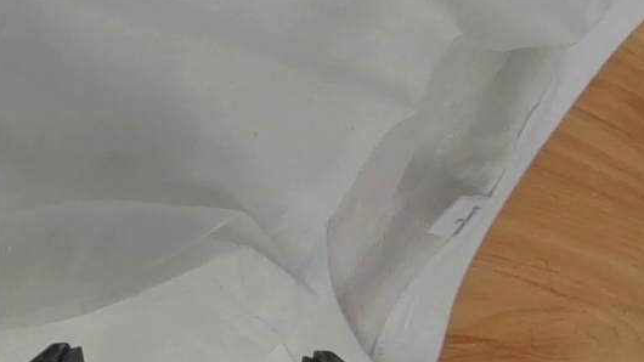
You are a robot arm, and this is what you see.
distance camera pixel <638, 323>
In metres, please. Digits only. 0.334
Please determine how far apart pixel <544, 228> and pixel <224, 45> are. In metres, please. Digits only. 0.141
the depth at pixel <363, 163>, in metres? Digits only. 0.219
